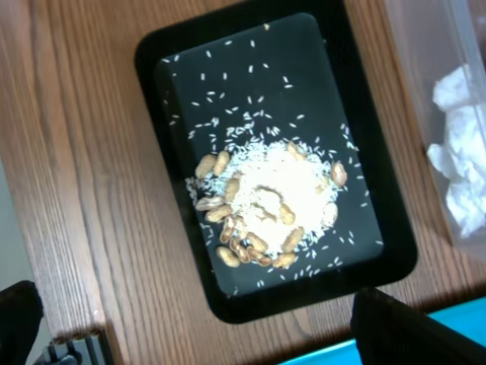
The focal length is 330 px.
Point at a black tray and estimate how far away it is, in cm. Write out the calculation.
Location: (310, 40)
Opposite edges: (172, 186), (379, 123)
Span in pixels = sqrt((379 - 172)^2 + (186 - 123)^2) = 216 px
True span: about 19.3 cm
Depth = focal length * true span / span in pixels = 330 * 19.3 / 216 = 29.5 cm
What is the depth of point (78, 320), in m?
0.342
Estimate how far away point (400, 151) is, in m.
0.316
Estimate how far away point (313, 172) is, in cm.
31.6
